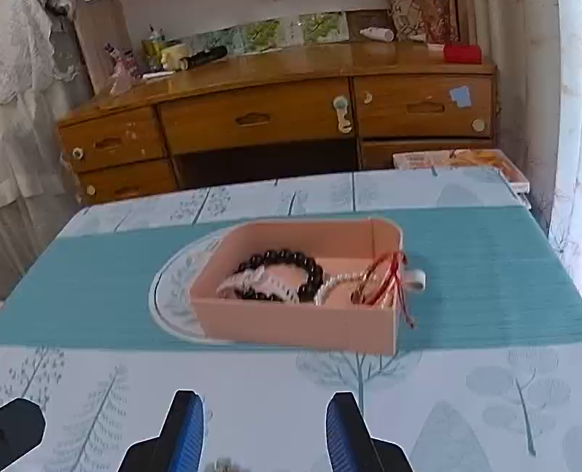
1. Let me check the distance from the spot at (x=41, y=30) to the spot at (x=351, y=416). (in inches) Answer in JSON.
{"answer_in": 58.5}
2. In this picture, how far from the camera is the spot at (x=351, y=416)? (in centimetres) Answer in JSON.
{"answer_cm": 10.3}
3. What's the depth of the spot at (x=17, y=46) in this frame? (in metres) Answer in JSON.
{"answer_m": 1.129}
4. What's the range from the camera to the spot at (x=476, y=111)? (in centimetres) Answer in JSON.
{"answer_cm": 96.7}
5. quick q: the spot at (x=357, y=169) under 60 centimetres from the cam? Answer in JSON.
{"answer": false}
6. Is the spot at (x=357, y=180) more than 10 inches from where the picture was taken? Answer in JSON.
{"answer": true}
